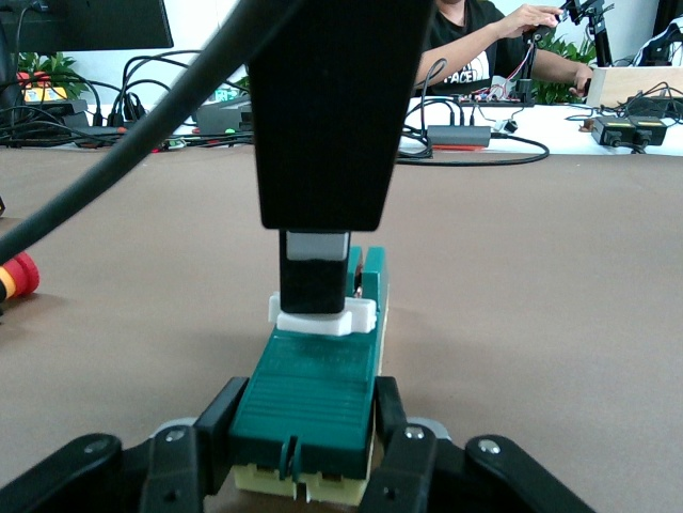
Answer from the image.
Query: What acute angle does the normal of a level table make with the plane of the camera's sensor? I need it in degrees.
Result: 26
